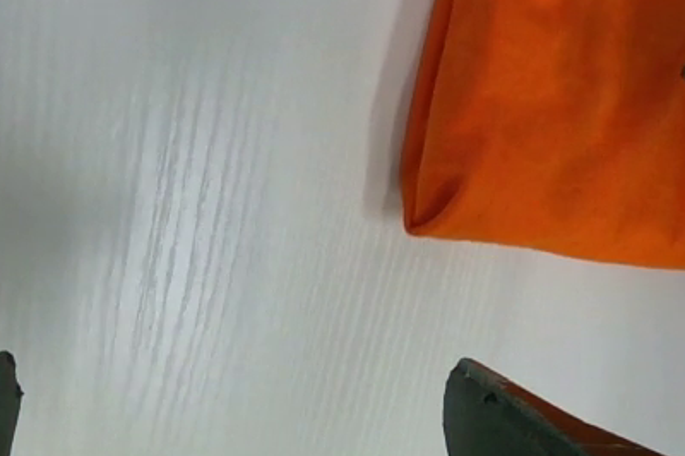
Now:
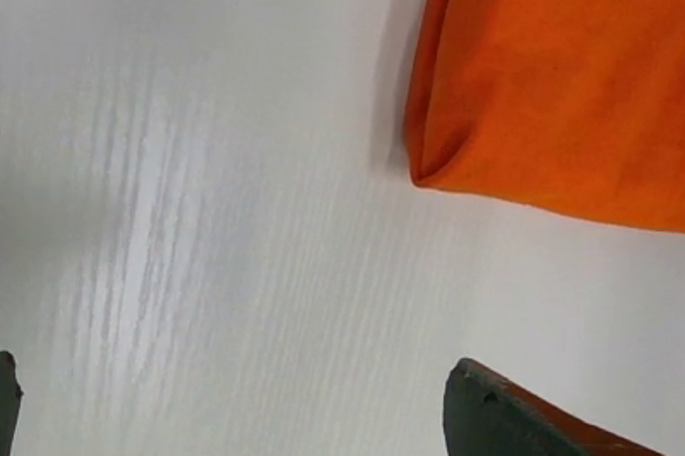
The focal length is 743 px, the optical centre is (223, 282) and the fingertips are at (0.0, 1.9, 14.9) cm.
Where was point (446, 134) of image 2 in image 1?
[437, 186]
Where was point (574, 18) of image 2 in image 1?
[570, 66]
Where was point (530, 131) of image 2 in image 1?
[524, 180]
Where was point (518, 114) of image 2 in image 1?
[511, 164]
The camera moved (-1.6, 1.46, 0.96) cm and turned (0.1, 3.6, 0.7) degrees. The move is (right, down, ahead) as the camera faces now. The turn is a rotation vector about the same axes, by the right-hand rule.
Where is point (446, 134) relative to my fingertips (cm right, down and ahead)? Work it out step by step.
Same point in image 1: (437, 186)
Lens distortion: small
Without the rotation = (437, 186) rotated by (-0.1, -3.6, -0.7) degrees = (386, 187)
Shift in x = 386 − 446 = -60 px
Pixels from centre = 386 − 223 = 163 px
Depth = (focal length × move right − pixels from centre × move ahead) / shift = (743 × (-1.6) − 163 × 0.96) / (-60) = (-1188.8 − 156.48) / (-60) = -1345.28 / (-60) = 22.4 cm
Right of the camera = (x − centre x) × depth / focal length = (446 − 223) × 22.4 / 743 = 6.7 cm
Down from the camera = (y − centre y) × depth / focal length = (134 − 282) × 22.4 / 743 = -4.5 cm
Offset = (right, down, depth) − fingertips = (6.7, -4.5, 22.4) − (0.0, 1.9, 14.9) = (6.7, -6.4, 7.5) cm
If I closed now, would that point be between the fingertips? no
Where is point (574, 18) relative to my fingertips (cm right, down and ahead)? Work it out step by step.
Same point in image 1: (570, 66)
Lens distortion: small
Without the rotation = (570, 66) rotated by (-0.1, -3.6, -0.7) degrees = (512, 69)
Shift in x = 512 − 574 = -62 px
Pixels from centre = 512 − 223 = 289 px
Depth = (focal length × move right − pixels from centre × move ahead) / shift = (743 × (-1.6) − 289 × 0.96) / (-62) = (-1188.8 − 277.44) / (-62) = -1466.24 / (-62) = 23.6 cm
Right of the camera = (x − centre x) × depth / focal length = (574 − 223) × 23.6 / 743 = 11.1 cm
Down from the camera = (y − centre y) × depth / focal length = (18 − 282) × 23.6 / 743 = -8.4 cm
Offset = (right, down, depth) − fingertips = (11.1, -8.4, 23.6) − (0.0, 1.9, 14.9) = (11.1, -10.3, 8.7) cm
If I closed now, would that point be between the fingertips? no
